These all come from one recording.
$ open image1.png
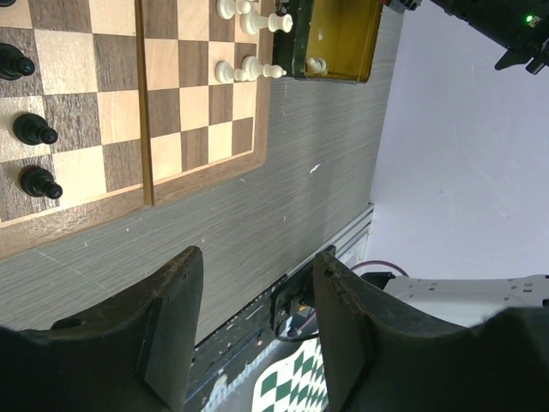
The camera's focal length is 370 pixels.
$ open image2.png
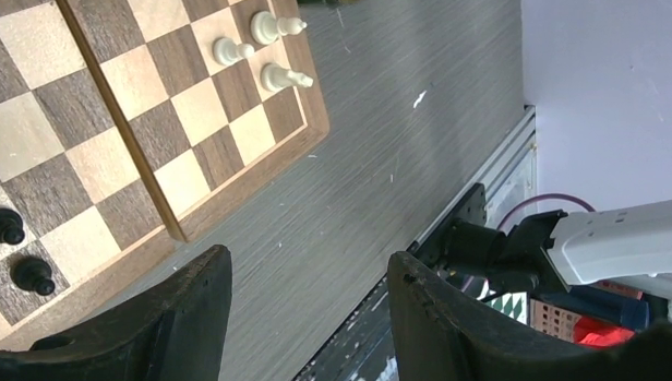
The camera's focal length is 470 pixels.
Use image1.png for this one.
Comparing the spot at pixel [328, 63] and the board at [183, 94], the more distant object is the spot at pixel [328, 63].
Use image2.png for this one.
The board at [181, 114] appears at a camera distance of 260 millimeters.
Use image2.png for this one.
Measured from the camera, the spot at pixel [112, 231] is 242 millimeters away.
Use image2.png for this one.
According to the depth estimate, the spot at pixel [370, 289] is 495 millimeters from the camera.
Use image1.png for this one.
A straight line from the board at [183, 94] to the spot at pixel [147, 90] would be 31 millimeters long.
